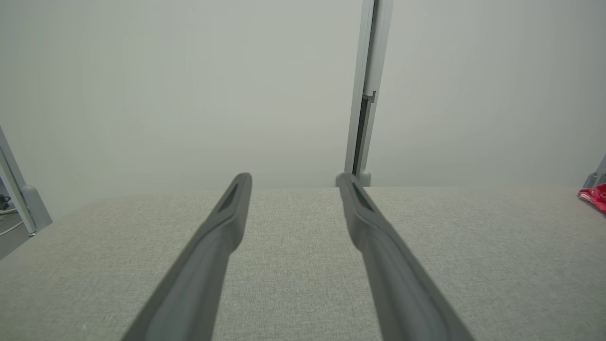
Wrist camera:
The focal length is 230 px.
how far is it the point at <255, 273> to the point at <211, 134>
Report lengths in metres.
Roughly 0.559 metres
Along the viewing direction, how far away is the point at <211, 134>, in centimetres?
Roughly 70.4 centimetres
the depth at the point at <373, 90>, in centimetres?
Roughly 69.7 centimetres
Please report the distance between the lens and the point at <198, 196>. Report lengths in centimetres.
Roughly 42.0 centimetres
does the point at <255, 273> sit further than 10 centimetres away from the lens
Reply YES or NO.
YES
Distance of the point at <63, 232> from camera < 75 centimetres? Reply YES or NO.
YES
